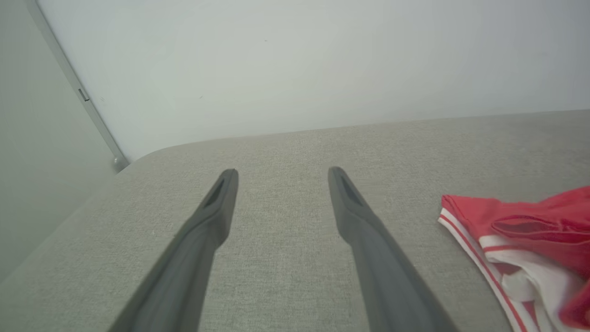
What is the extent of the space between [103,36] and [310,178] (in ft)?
2.196

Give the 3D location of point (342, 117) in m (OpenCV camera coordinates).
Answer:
(0.132, -0.135, 0.619)

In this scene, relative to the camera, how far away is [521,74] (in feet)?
1.714

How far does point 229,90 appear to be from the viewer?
607mm

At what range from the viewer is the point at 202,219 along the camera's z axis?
79 millimetres

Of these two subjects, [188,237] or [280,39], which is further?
[280,39]

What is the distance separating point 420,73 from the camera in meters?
0.541

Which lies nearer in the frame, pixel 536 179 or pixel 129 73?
pixel 536 179

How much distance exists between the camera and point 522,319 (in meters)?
0.149

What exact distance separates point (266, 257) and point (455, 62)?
2.003 ft

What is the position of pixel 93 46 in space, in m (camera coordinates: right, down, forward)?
(-0.538, -0.317, 0.565)

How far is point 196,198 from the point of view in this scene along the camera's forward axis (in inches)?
12.03

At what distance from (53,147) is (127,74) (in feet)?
0.883

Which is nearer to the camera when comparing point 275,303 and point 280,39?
point 275,303

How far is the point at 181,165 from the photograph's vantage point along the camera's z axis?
401 millimetres

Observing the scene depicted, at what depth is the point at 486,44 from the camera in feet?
1.617

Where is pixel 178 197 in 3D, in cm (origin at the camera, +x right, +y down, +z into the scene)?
(-16.2, 4.4, 31.4)

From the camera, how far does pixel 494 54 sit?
1.651 ft

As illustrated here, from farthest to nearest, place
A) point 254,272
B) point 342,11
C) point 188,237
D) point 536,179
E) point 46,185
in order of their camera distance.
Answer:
point 46,185, point 342,11, point 536,179, point 254,272, point 188,237

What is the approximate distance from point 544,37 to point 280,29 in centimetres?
60.9

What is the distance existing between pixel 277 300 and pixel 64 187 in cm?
73.0

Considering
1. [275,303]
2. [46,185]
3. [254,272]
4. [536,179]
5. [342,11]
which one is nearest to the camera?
[275,303]

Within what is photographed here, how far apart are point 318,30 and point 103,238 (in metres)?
0.548
